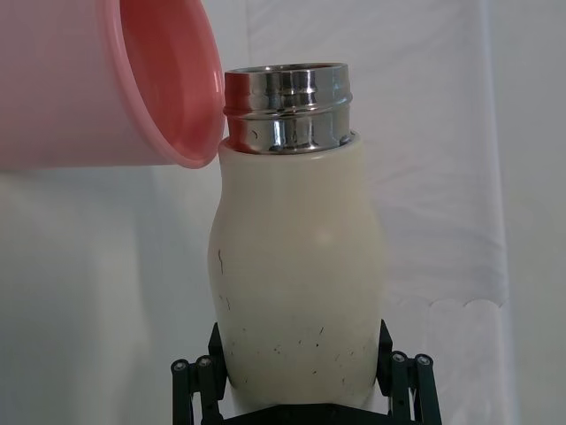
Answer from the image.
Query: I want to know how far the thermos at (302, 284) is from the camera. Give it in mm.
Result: 111 millimetres.
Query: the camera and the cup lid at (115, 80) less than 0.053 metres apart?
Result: Nope.
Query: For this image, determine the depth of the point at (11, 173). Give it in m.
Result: 0.138 metres.
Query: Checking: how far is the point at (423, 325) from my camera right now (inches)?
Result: 16.5 inches.
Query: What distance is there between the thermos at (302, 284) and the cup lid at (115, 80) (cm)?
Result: 7.7 centimetres.
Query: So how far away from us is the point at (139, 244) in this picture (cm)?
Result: 21.5 centimetres.
